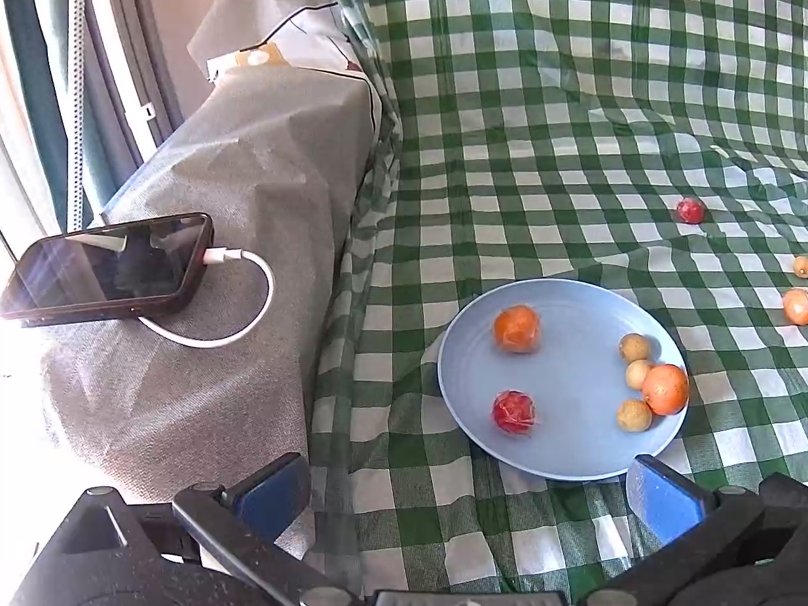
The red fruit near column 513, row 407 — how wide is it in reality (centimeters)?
3.0 centimeters.
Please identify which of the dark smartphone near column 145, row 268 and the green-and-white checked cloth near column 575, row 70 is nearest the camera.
The dark smartphone.
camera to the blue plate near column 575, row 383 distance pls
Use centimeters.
38.5 centimeters.
